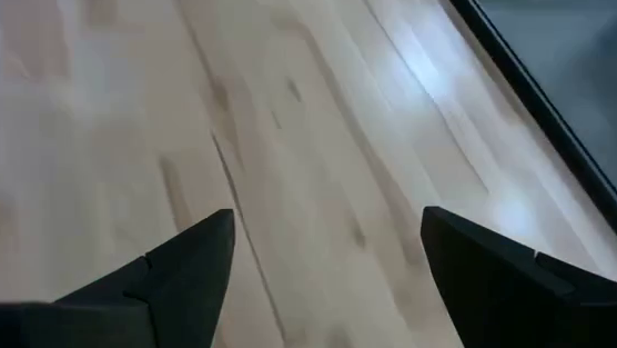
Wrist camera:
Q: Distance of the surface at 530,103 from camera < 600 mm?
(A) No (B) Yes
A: (B)
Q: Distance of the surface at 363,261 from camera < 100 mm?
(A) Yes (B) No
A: (B)
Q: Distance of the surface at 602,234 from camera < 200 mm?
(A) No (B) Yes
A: (A)
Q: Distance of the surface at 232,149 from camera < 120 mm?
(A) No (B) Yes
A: (A)
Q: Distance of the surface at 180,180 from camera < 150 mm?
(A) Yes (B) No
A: (B)
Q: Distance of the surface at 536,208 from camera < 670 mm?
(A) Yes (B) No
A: (A)
